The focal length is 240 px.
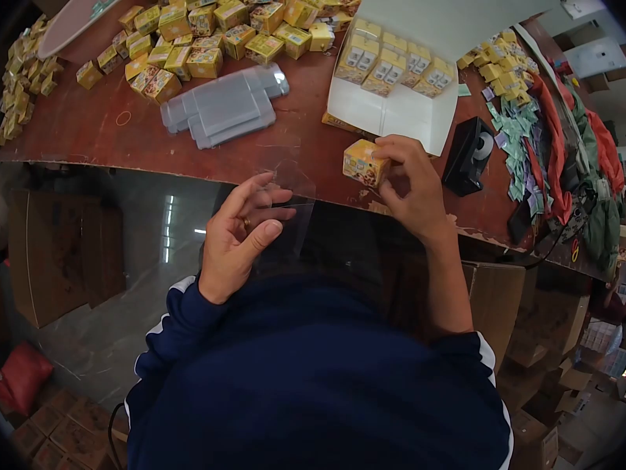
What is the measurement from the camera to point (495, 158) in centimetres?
42.7

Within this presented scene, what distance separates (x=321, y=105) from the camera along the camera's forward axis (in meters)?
0.351

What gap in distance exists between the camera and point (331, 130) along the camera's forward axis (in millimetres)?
356

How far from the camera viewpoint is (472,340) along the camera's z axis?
0.279 metres

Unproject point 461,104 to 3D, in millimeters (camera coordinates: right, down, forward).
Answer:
(337, -296, 408)

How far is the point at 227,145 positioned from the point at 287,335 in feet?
0.912

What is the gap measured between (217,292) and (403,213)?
0.786 feet

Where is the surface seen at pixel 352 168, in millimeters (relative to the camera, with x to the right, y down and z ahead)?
(48, -81, 283)

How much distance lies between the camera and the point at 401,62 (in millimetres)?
286

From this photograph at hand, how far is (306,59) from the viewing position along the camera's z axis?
0.341 meters

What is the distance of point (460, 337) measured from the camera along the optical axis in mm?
282

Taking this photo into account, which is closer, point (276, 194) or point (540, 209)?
point (276, 194)

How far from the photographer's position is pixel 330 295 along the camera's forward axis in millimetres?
328

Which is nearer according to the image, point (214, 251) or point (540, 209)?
point (214, 251)

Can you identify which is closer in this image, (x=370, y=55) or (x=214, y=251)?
(x=214, y=251)

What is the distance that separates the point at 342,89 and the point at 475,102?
34.2cm

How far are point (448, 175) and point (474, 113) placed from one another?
221 mm

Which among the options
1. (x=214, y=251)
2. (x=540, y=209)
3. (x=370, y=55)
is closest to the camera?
(x=214, y=251)

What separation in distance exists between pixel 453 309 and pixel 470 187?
0.702 ft

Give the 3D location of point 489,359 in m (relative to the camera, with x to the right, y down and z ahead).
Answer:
(0.267, 0.188, 0.254)

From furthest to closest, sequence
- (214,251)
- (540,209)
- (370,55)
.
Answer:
(540,209) → (370,55) → (214,251)

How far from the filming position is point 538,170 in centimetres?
41.3

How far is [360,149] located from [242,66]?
0.860ft
